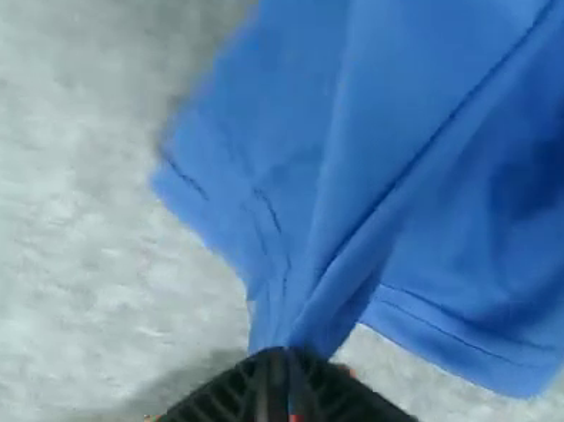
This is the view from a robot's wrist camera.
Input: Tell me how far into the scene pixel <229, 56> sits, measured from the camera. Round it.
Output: 0.22 meters.
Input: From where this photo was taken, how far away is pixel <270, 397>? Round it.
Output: 0.12 meters.
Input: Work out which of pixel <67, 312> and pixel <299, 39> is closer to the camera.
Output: Pixel <299, 39>.
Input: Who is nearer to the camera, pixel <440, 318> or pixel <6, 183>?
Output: Pixel <440, 318>.
